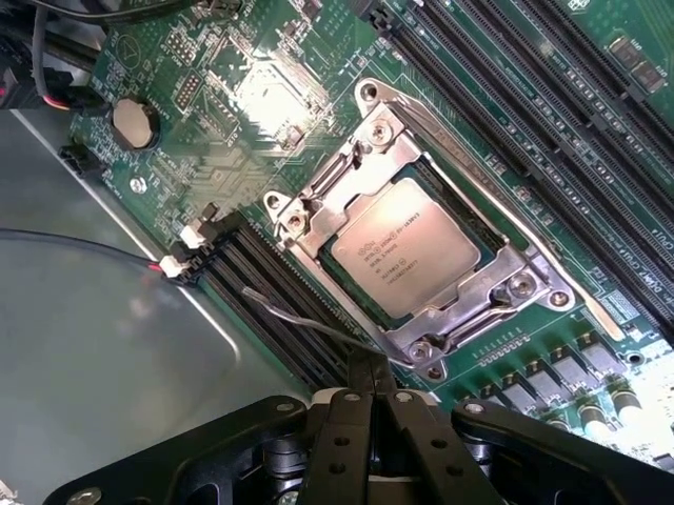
the cpu located at x=405, y=245 distance from lens = 5.7 inches.
which nearer point x=368, y=213 vs point x=98, y=231 = Point x=368, y=213.
distance from camera to point x=368, y=53 = 5.3 inches.
